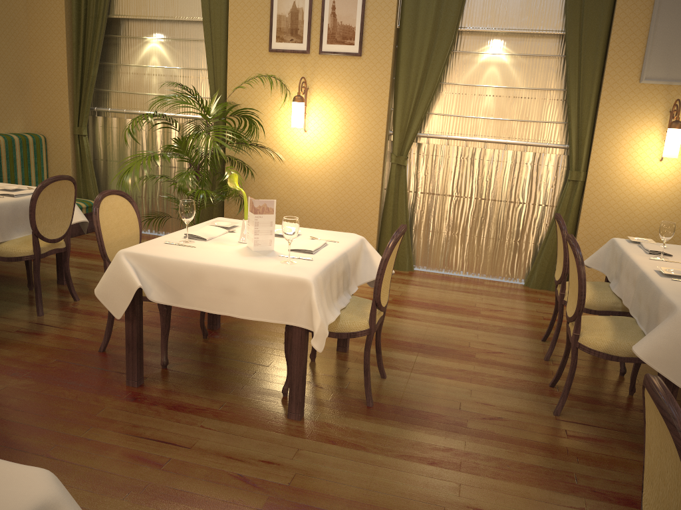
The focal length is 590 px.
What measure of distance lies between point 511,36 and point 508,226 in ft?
5.73

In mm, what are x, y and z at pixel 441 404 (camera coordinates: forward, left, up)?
(3195, -549, -812)

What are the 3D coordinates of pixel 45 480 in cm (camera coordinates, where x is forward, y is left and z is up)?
(118, 59, -45)

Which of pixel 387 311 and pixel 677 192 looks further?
pixel 677 192

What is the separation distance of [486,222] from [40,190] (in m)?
3.86

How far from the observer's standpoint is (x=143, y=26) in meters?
6.25

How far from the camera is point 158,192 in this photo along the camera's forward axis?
21.6 feet

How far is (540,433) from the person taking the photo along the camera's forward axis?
297 cm

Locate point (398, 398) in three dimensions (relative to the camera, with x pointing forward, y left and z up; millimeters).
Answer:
(3235, -319, -786)

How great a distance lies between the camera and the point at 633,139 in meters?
5.06

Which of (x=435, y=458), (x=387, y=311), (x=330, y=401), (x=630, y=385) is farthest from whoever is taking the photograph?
(x=387, y=311)

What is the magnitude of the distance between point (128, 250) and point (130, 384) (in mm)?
748

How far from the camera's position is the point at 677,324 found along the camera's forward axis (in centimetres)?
261

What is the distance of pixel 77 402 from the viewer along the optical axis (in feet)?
9.67

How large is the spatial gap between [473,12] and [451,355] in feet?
10.5

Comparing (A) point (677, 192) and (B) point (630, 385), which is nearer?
(B) point (630, 385)

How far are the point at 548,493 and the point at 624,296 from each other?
157cm

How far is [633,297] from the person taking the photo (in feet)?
11.1

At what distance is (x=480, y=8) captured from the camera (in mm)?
5273

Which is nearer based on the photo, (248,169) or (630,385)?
(630,385)

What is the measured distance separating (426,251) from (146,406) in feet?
11.7

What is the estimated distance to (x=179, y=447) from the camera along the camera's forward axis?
2.63 metres

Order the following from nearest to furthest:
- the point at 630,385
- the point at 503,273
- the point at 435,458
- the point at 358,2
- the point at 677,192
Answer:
the point at 435,458 < the point at 630,385 < the point at 677,192 < the point at 358,2 < the point at 503,273
